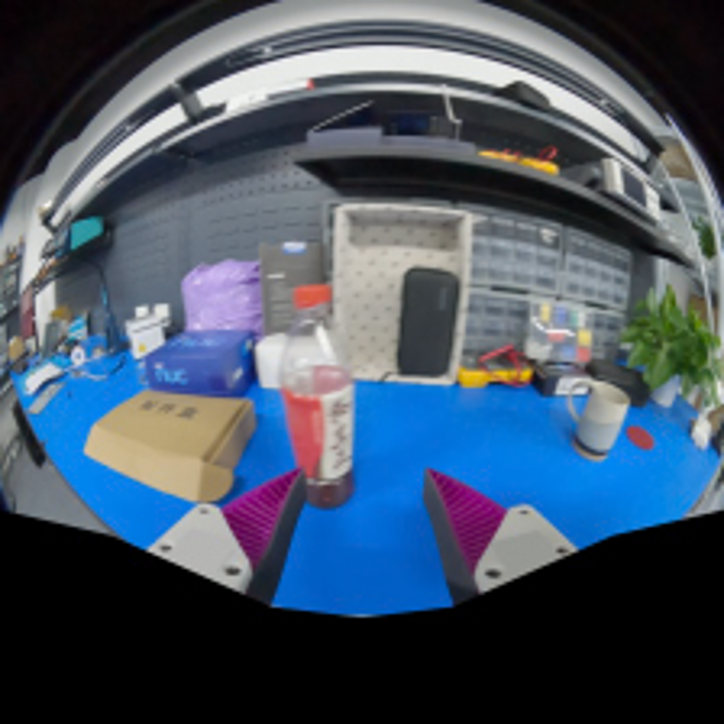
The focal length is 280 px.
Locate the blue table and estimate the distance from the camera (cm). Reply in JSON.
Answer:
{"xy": [486, 437], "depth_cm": 39.9}

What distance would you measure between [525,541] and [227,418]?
0.363 metres

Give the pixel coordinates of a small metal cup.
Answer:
[602, 415]

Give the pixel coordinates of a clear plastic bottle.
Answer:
(318, 408)

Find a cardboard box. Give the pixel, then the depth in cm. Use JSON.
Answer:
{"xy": [169, 444], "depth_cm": 27.8}

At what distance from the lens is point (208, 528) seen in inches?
2.94

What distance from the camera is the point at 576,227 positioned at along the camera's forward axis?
58.6cm

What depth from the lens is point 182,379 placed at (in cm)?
43.5

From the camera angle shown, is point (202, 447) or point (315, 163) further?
point (315, 163)

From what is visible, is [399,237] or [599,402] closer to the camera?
[599,402]

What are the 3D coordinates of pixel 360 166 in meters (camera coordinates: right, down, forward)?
(-0.007, -0.399, 0.480)

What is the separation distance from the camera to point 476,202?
2.066 feet

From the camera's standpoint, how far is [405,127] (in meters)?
0.488

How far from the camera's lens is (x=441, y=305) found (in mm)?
509

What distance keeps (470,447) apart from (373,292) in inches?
14.55

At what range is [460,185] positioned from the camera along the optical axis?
609 millimetres

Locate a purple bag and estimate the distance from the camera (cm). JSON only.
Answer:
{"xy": [221, 298], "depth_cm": 57.1}

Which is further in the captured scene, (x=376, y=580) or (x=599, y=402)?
(x=599, y=402)

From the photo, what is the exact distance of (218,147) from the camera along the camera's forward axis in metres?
0.631

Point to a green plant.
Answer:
(673, 340)

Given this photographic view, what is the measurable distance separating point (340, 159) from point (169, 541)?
553mm

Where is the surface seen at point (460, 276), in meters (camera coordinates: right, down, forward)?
(0.185, -0.160, 0.501)

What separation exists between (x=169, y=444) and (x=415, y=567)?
31.2cm
